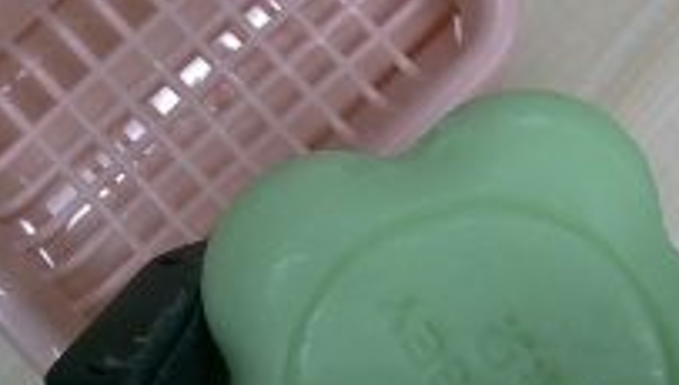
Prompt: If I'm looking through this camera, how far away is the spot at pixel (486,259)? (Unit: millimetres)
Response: 69 mm

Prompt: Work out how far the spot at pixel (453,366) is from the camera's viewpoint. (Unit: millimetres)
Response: 68 mm

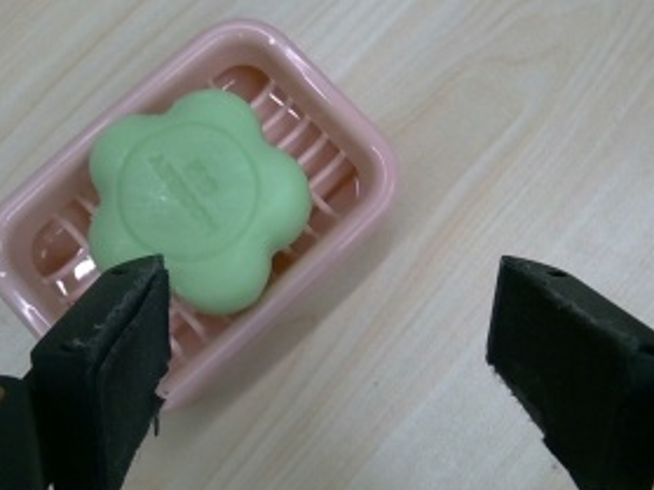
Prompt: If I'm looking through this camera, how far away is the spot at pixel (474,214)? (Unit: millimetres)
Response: 198 mm

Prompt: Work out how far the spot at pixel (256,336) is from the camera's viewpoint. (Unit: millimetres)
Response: 153 mm

